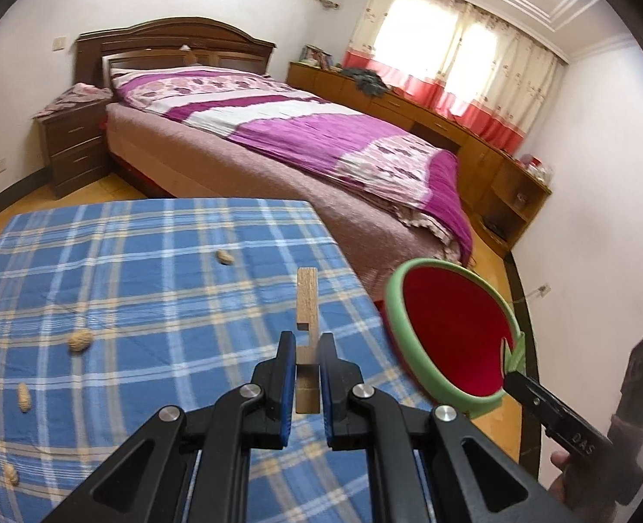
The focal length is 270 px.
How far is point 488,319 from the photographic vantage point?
0.39 metres

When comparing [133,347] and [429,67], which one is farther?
[429,67]

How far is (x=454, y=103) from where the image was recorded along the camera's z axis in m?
2.47

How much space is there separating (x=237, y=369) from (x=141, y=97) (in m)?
1.60

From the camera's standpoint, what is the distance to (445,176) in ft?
3.53

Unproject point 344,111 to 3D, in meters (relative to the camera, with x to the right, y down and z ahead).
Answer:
(0.183, -1.158, 1.819)

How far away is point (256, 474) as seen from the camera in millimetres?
152

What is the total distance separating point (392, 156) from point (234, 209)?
36.31 inches

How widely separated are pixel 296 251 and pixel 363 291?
0.345 feet

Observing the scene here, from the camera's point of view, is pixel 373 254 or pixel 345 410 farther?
pixel 373 254

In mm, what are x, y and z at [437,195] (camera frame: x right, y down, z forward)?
(363, -207, 756)

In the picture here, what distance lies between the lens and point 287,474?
159mm

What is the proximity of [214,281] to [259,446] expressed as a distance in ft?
0.79

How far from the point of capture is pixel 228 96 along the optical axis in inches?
52.68

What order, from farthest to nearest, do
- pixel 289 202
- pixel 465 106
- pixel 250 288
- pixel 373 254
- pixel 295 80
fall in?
pixel 295 80 > pixel 465 106 > pixel 373 254 > pixel 289 202 > pixel 250 288

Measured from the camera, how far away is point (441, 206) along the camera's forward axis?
0.71 metres

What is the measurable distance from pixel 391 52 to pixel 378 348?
354.4cm

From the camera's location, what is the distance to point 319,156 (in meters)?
0.81

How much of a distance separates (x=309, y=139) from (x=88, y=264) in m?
0.79

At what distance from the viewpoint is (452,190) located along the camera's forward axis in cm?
97.8

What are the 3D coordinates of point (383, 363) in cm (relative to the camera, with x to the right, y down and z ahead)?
(6.8, 11.0, 26.9)

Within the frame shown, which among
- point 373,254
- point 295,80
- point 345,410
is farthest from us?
point 295,80
